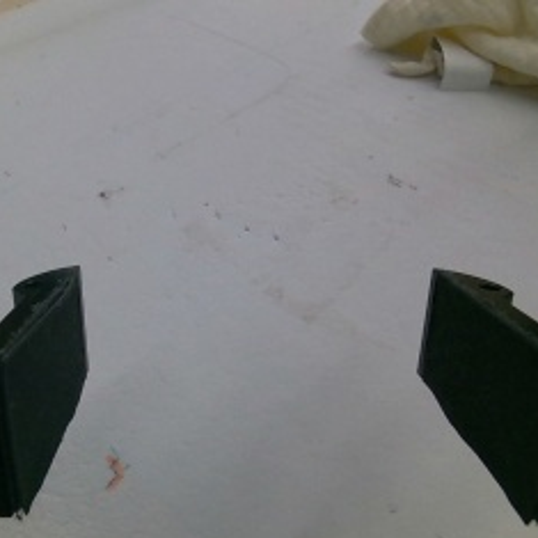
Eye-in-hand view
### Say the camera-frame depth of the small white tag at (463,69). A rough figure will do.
About 12 in

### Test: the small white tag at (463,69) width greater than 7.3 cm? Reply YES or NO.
NO

